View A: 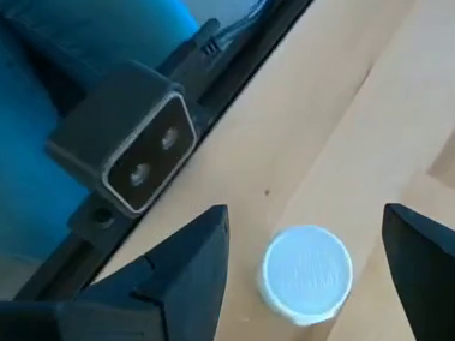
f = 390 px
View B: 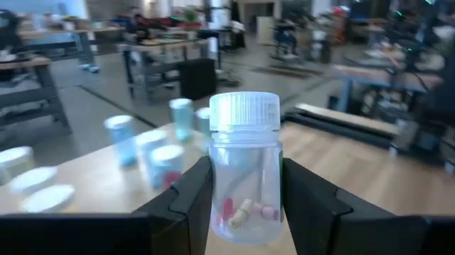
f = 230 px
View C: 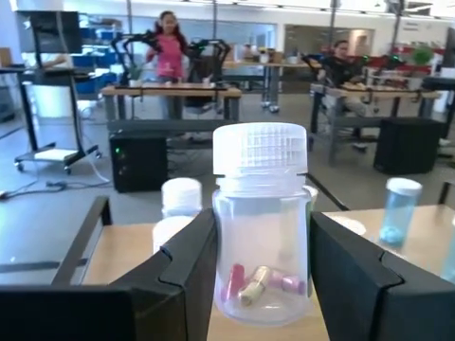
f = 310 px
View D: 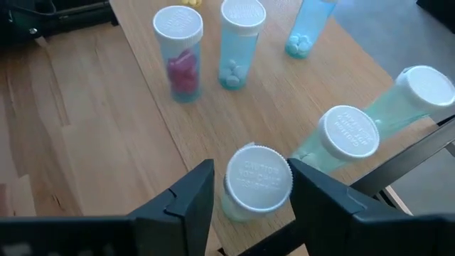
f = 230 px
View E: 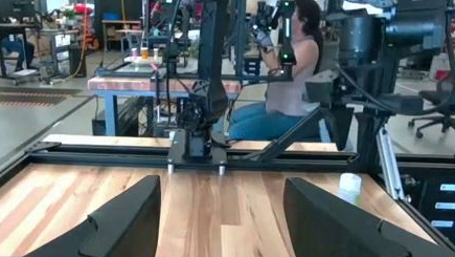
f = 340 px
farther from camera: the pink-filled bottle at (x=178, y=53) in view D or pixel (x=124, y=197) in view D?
Pixel (x=124, y=197) in view D.
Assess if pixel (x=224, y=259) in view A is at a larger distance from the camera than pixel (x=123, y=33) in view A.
Nope.
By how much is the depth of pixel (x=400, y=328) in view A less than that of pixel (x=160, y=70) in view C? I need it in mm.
3258mm.
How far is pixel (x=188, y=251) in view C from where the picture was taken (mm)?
Roughly 73mm.
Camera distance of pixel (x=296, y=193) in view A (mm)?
Roughly 180mm.
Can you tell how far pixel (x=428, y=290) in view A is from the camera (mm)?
Roughly 79mm.
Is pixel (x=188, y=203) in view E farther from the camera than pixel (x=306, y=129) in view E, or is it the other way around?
Pixel (x=306, y=129) in view E.
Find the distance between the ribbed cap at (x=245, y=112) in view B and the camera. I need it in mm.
Roughly 98mm.
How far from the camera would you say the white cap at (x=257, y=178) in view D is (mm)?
Roughly 87mm.
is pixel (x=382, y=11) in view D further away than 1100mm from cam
Yep.
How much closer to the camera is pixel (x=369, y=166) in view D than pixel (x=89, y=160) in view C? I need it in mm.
3255mm.
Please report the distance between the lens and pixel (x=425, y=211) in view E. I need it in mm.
Roughly 759mm.
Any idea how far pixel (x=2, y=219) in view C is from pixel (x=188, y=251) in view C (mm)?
Roughly 2759mm.
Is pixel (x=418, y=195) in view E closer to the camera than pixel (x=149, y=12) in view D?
Nope.
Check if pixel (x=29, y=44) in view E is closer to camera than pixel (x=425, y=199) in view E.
Nope.
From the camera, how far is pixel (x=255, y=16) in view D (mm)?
Roughly 129mm.
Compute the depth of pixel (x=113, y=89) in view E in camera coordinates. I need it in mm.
Roughly 1690mm.
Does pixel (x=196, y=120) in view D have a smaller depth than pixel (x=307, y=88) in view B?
Yep.
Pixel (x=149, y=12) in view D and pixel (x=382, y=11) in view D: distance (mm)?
Roughly 2381mm.
